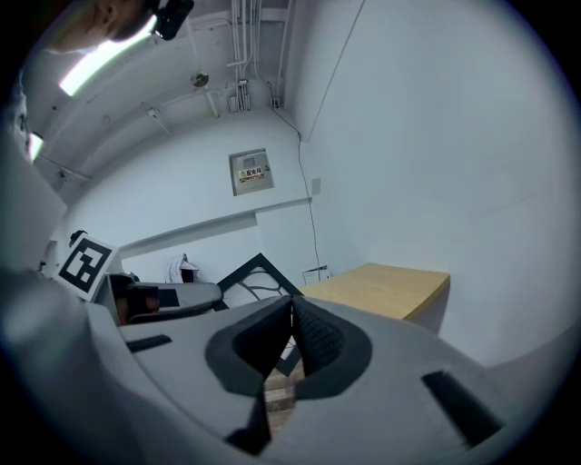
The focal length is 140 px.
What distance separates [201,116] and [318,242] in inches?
95.35

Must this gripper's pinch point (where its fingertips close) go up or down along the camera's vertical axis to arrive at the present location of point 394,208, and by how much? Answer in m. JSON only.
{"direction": "up", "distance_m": 0.165}

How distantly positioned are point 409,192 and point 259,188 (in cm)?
135.4

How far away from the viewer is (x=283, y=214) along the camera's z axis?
1481mm

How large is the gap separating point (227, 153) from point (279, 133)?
0.686 m

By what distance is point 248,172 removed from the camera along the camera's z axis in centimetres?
147.8

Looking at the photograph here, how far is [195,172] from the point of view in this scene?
1366 millimetres

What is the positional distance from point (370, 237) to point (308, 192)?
855mm

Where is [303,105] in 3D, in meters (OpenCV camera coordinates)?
(0.127, -1.339, 1.188)

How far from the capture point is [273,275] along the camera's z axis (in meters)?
0.227

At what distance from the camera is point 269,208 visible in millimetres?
1466

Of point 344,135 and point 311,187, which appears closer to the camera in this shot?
point 344,135

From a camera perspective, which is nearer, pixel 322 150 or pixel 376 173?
pixel 376 173

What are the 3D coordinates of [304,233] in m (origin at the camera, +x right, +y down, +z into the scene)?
(0.138, 0.053, 1.490)

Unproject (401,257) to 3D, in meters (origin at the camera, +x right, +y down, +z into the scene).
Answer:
(0.622, 0.162, 0.647)

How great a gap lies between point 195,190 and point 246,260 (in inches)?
39.22

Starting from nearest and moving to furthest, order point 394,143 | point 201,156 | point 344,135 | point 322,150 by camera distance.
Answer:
1. point 394,143
2. point 344,135
3. point 322,150
4. point 201,156

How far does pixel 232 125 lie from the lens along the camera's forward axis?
1480 millimetres

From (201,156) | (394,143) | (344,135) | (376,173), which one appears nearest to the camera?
(394,143)

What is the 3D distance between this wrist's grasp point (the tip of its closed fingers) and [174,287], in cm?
13.0

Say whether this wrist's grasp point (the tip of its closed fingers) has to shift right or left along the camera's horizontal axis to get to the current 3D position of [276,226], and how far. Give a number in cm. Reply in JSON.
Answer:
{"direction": "left", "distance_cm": 15.9}

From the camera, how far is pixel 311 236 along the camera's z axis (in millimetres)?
1498

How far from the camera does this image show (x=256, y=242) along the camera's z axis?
4.938ft

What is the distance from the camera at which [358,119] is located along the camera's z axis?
26.08 inches

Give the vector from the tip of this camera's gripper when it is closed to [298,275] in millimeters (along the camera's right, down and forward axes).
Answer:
(75, 452, 1329)

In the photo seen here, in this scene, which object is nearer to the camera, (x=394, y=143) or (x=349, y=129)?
(x=394, y=143)

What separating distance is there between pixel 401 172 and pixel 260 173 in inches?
53.80
